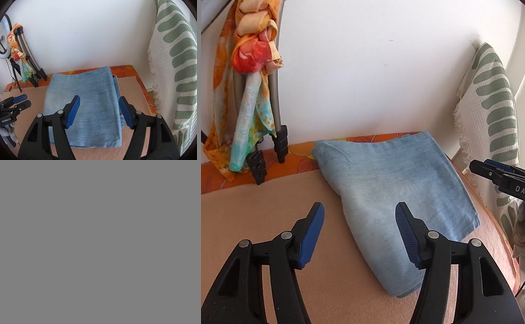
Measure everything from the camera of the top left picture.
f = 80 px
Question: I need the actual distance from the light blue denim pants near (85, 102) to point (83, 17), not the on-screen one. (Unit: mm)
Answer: around 274 mm

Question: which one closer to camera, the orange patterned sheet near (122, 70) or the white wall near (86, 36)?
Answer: the white wall

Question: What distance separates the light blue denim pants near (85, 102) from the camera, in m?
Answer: around 0.207 m

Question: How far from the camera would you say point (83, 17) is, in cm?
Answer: around 18.7 cm

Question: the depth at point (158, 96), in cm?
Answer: around 21.5 cm

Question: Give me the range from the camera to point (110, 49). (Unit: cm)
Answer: around 30.2 cm

